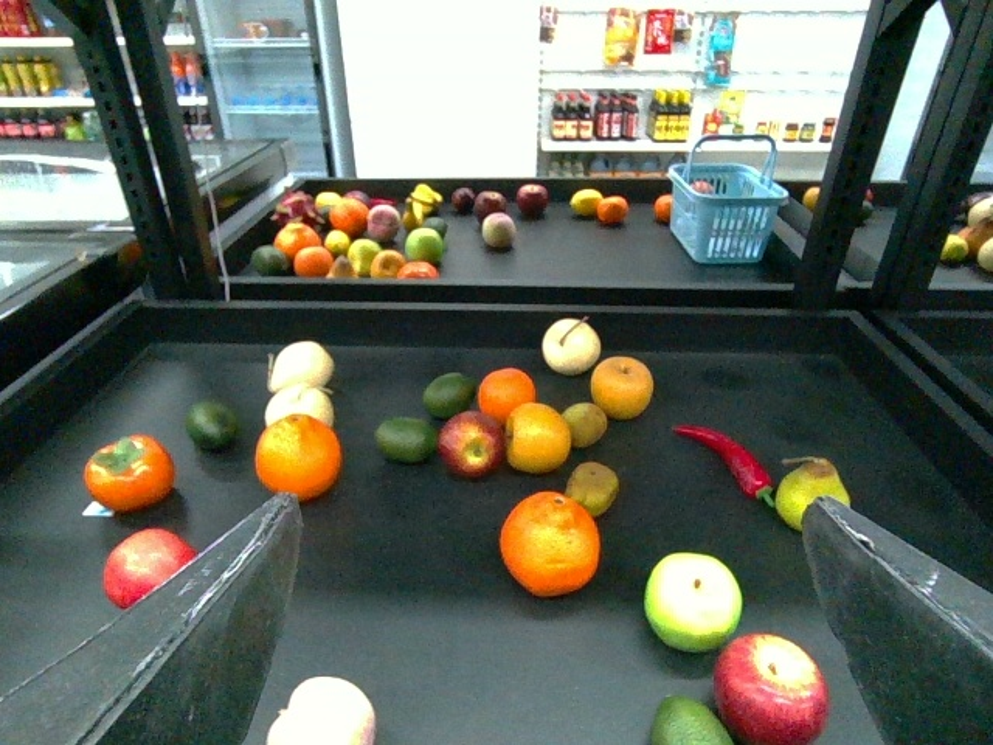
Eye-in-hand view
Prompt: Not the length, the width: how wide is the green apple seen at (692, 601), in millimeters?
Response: Around 85 millimeters

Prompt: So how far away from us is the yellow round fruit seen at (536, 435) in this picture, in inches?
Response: Around 29.4 inches

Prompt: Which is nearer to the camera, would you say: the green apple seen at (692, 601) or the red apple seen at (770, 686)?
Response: The red apple

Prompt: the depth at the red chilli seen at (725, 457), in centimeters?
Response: Around 79.3 centimeters

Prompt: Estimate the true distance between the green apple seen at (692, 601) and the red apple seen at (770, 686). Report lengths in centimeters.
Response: Around 9.1 centimeters

